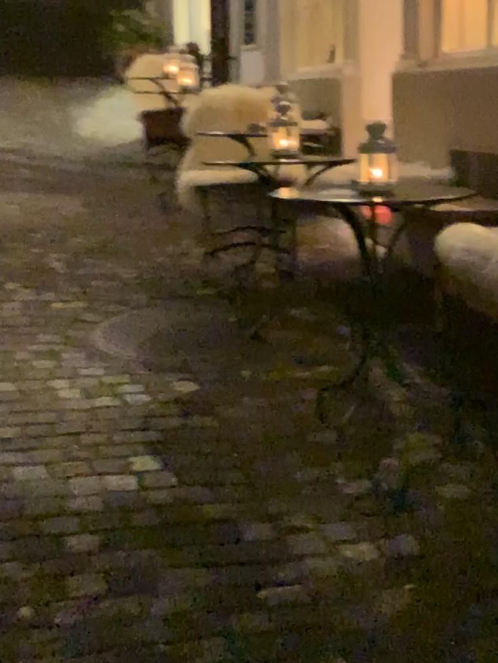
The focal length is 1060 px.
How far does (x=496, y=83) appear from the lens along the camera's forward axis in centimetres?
404

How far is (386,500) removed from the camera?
9.46ft

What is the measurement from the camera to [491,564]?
255 cm

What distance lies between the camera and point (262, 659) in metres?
2.23

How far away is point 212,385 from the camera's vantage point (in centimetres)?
369

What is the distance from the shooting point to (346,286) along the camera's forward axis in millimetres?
4755

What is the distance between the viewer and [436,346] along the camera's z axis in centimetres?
394

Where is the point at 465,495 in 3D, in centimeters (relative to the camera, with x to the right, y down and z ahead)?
(58, 43, 288)

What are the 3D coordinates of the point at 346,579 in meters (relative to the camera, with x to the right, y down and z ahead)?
(0.23, 0.57, 2.52)

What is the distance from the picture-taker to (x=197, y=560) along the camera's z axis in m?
2.58

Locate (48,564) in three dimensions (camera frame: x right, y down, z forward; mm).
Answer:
(-456, 527, 2511)

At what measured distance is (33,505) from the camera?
2785 mm
